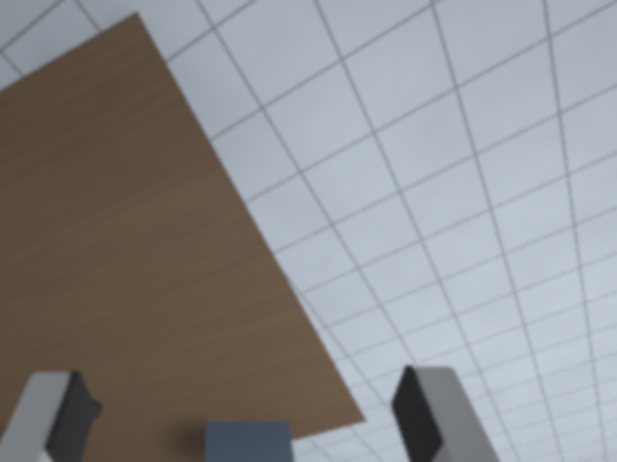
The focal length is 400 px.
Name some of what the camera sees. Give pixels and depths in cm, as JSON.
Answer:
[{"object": "block", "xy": [248, 460], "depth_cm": 30.2}]

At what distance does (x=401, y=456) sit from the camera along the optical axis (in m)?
0.41

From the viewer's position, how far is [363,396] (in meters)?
0.33

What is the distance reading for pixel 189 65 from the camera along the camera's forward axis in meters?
0.16

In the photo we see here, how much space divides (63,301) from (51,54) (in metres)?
0.14

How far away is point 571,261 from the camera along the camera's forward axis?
0.27 meters

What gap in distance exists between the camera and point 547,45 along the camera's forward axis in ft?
0.60

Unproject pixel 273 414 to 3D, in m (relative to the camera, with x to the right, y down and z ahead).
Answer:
(-0.032, 0.149, 0.326)

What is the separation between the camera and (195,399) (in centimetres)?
29.7

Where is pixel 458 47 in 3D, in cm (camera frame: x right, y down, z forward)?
(5.9, -7.5, 17.6)

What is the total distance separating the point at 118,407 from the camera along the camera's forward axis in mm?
288

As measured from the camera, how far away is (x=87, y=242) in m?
0.20
